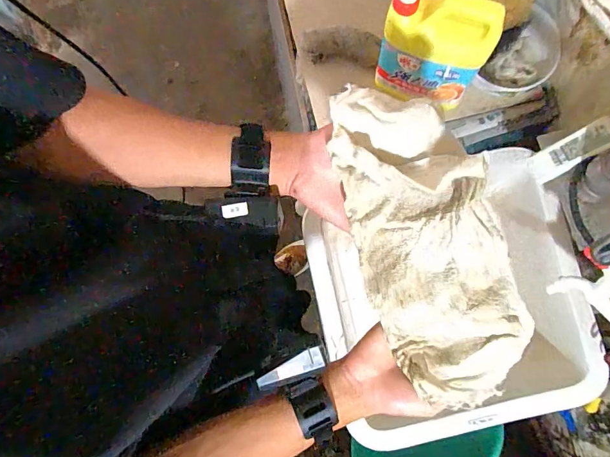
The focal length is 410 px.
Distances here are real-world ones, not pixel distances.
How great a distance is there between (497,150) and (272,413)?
585 mm

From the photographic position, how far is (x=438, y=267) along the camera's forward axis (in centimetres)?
35.1

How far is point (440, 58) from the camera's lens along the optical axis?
1.768 ft

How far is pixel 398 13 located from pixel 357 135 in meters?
0.262

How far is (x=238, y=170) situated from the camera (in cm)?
38.2

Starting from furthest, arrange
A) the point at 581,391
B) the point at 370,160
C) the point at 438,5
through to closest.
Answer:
the point at 581,391, the point at 438,5, the point at 370,160

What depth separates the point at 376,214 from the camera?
14.18 inches

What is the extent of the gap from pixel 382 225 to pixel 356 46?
44.1cm

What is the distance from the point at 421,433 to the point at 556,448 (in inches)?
27.88

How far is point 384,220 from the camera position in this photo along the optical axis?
1.179ft

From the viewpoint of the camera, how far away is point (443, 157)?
344 millimetres

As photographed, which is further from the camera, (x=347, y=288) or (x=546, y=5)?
(x=347, y=288)

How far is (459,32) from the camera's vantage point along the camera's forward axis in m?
0.502

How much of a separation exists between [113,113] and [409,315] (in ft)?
1.028

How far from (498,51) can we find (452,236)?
1.521 ft

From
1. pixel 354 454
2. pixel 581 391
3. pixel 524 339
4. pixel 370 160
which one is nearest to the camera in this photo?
pixel 370 160

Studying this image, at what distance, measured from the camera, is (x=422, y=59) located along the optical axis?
0.550 metres

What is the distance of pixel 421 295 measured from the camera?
0.356 metres

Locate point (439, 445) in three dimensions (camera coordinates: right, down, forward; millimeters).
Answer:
(323, 518, 932)

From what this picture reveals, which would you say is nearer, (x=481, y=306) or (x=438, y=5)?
(x=481, y=306)

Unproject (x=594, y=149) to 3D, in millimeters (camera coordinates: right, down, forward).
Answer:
(408, -111, 544)

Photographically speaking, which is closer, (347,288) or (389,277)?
(389,277)

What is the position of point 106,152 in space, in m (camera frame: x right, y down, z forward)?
(-0.167, -0.064, 0.360)
